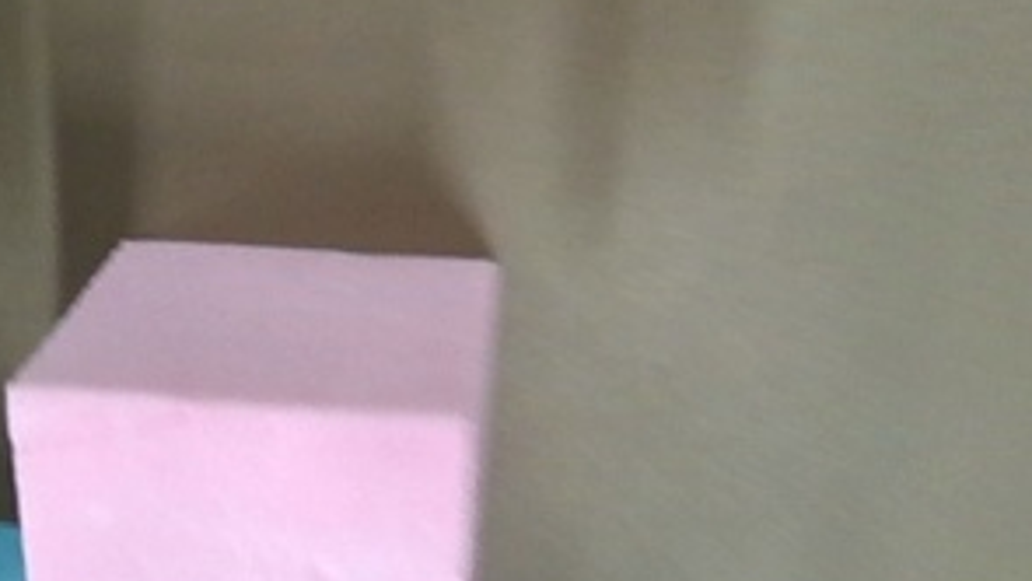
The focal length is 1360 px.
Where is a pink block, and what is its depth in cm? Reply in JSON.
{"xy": [243, 425], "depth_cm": 16.6}
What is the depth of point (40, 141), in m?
0.22
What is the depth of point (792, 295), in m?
0.23
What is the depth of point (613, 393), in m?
0.23
